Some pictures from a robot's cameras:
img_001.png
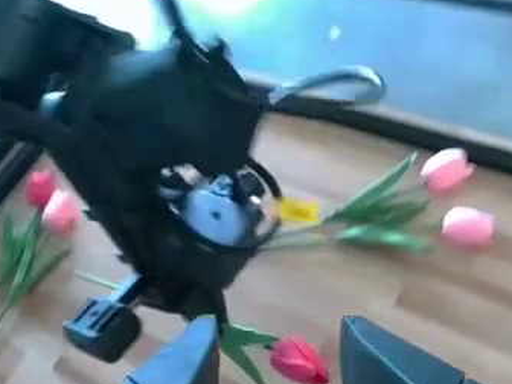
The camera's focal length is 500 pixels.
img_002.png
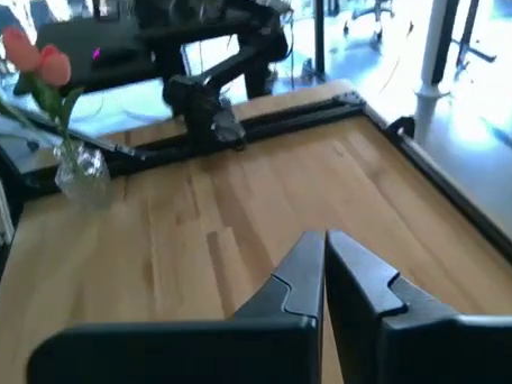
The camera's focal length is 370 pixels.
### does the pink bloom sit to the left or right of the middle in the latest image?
Left.

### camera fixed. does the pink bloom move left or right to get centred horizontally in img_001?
Left.

